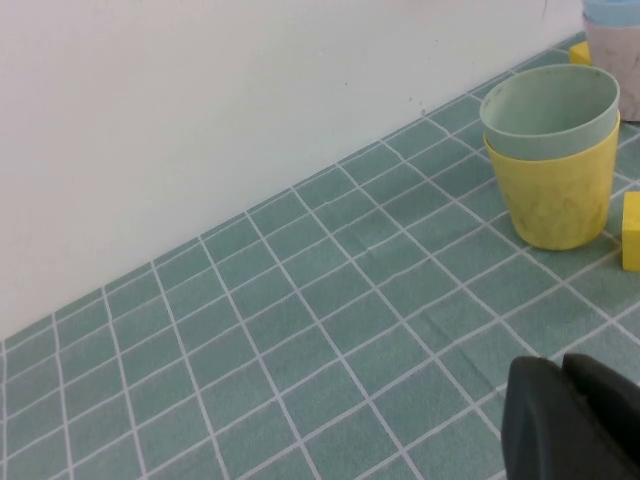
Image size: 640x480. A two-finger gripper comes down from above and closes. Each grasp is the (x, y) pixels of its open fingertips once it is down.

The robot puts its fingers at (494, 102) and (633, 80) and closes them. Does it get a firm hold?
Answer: No

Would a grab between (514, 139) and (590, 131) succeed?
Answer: No

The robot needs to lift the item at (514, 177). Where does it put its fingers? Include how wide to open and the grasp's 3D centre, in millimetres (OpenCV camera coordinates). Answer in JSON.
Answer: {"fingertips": [[479, 148], [629, 124]], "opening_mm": 90, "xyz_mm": [147, -71, 393]}

